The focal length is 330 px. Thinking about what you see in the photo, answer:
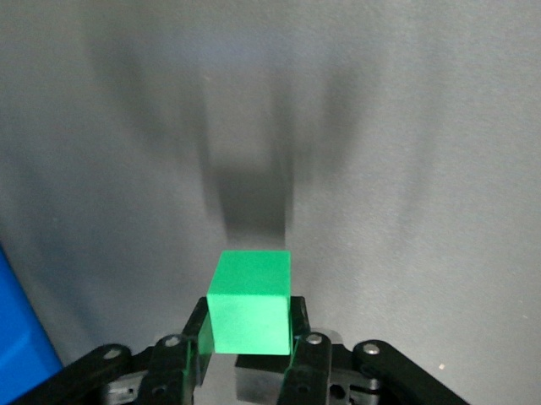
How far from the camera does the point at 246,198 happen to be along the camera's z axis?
18.7 centimetres

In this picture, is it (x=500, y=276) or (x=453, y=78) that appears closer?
(x=453, y=78)

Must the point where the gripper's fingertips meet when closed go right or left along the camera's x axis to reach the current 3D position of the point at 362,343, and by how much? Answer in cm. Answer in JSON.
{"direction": "right", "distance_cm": 4.1}

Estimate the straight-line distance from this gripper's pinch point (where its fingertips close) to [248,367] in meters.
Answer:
0.054

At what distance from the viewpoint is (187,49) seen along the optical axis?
0.156 m

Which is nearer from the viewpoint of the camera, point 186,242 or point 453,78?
point 453,78

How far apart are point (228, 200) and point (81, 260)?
123 millimetres

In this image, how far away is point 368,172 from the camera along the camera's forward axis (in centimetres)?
16.8

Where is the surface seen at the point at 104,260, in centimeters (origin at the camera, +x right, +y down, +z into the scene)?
(-11.7, 3.7, 22.5)

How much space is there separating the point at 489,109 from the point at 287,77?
92 millimetres

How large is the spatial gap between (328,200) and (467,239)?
78 millimetres

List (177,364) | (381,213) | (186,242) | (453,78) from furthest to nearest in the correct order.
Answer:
(186,242) → (381,213) → (453,78) → (177,364)

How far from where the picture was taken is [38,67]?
0.172 metres

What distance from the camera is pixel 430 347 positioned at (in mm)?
213

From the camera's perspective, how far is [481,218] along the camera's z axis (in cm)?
16.9

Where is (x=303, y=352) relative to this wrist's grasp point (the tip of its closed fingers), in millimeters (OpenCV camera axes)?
(20, -14, -56)

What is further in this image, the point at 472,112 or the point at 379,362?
the point at 472,112

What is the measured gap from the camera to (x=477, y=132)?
15.1 cm

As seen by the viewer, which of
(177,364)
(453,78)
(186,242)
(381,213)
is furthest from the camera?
(186,242)

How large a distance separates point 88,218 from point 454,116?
0.218m

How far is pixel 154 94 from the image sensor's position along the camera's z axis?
0.168 metres

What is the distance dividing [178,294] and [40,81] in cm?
15.1

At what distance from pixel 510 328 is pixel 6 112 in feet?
1.062

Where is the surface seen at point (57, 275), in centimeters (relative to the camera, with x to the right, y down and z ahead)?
(-15.9, 5.1, 23.9)

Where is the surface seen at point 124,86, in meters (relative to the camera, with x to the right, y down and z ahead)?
(-0.077, -0.062, 0.169)

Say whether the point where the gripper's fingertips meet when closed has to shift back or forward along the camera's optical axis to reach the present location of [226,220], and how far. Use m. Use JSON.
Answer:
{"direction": "forward", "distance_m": 0.031}

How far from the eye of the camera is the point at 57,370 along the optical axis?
27.8 cm
